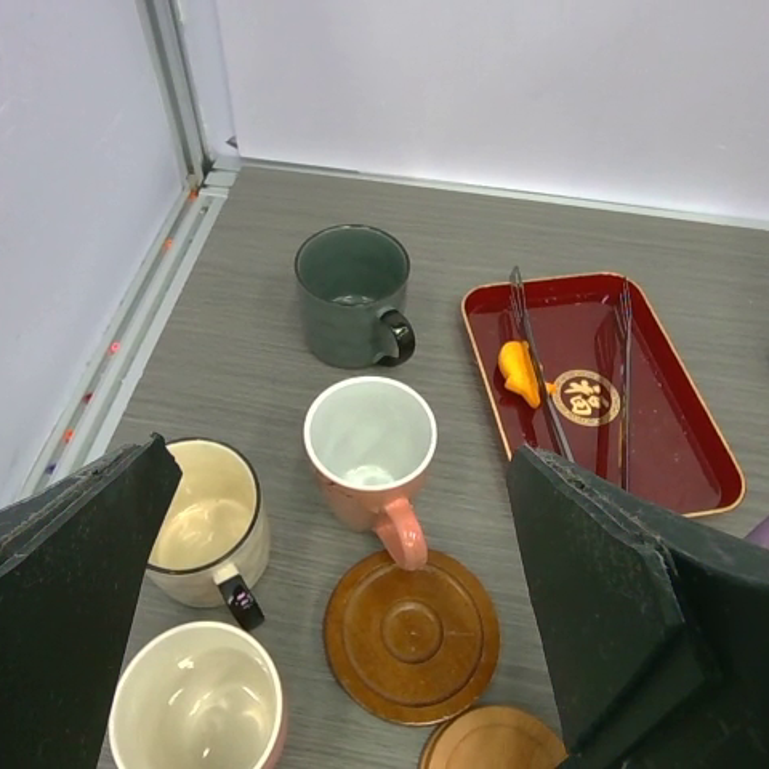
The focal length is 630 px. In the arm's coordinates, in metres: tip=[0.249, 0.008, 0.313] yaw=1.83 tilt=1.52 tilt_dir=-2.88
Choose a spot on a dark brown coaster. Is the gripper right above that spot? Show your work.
Dark brown coaster: at (412, 636)
Going straight down, the gripper lands at: (348, 700)
Error right in the picture ≈ 0.041 m
Error up in the picture ≈ 0.036 m
Picture right, in the arm's axes = (cos(yaw), sin(yaw)) = (cos(1.83), sin(1.83)) = (-0.256, 0.967)
Picture up, in the arm's axes = (-sin(yaw), cos(yaw)) = (-0.967, -0.256)
Move = error right × picture right + error up × picture up = 0.041 × (-0.256, 0.967) + 0.036 × (-0.967, -0.256) = (-0.045, 0.030) m
Target = tip + move = (0.249, 0.008) + (-0.045, 0.030) = (0.204, 0.038) m
Distance to move = √((-0.045)² + 0.030²) = 0.054 m
Lined up (within 0.02 m)? 0.054 ≥ 0.02, so no
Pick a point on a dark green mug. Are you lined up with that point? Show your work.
Dark green mug: at (353, 268)
Going straight down, the gripper lands at: (348, 700)
Error right in the picture ≈ 0.006 m
Error up in the picture ≈ 0.326 m
Picture right, in the arm's axes = (cos(yaw), sin(yaw)) = (cos(1.83), sin(1.83)) = (-0.256, 0.967)
Picture up, in the arm's axes = (-sin(yaw), cos(yaw)) = (-0.967, -0.256)
Move = error right × picture right + error up × picture up = 0.006 × (-0.256, 0.967) + 0.326 × (-0.967, -0.256) = (-0.317, -0.078) m
Target = tip + move = (0.249, 0.008) + (-0.317, -0.078) = (-0.068, -0.070) m
Distance to move = √((-0.317)² + (-0.078)²) = 0.326 m
Lined up (within 0.02 m)? 0.326 ≥ 0.02, so no
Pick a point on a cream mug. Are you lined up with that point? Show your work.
Cream mug: at (199, 548)
Going straight down, the gripper lands at: (348, 700)
Error right in the picture ≈ -0.103 m
Error up in the picture ≈ 0.098 m
Picture right, in the arm's axes = (cos(yaw), sin(yaw)) = (cos(1.83), sin(1.83)) = (-0.256, 0.967)
Picture up, in the arm's axes = (-sin(yaw), cos(yaw)) = (-0.967, -0.256)
Move = error right × picture right + error up × picture up = -0.103 × (-0.256, 0.967) + 0.098 × (-0.967, -0.256) = (-0.068, -0.125) m
Target = tip + move = (0.249, 0.008) + (-0.068, -0.125) = (0.181, -0.117) m
Distance to move = √((-0.068)² + (-0.125)²) = 0.142 m
Lined up (within 0.02 m)? 0.142 ≥ 0.02, so no
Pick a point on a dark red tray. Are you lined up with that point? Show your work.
Dark red tray: at (683, 468)
Going straight down, the gripper lands at: (348, 700)
Error right in the picture ≈ 0.257 m
Error up in the picture ≈ 0.159 m
Picture right, in the arm's axes = (cos(yaw), sin(yaw)) = (cos(1.83), sin(1.83)) = (-0.256, 0.967)
Picture up, in the arm's axes = (-sin(yaw), cos(yaw)) = (-0.967, -0.256)
Move = error right × picture right + error up × picture up = 0.257 × (-0.256, 0.967) + 0.159 × (-0.967, -0.256) = (-0.220, 0.208) m
Target = tip + move = (0.249, 0.008) + (-0.220, 0.208) = (0.029, 0.216) m
Distance to move = √((-0.220)² + 0.208²) = 0.303 m
Lined up (within 0.02 m)? 0.303 ≥ 0.02, so no
